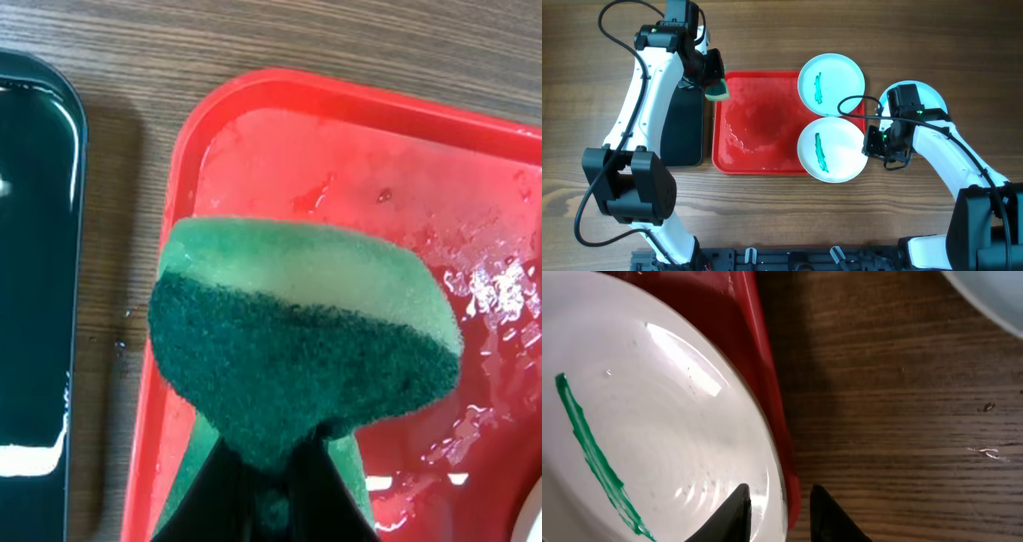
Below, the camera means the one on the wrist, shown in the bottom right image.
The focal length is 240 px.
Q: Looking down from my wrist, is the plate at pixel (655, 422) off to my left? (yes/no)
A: Yes
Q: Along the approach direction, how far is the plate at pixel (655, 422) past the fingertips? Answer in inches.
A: 1.6 inches
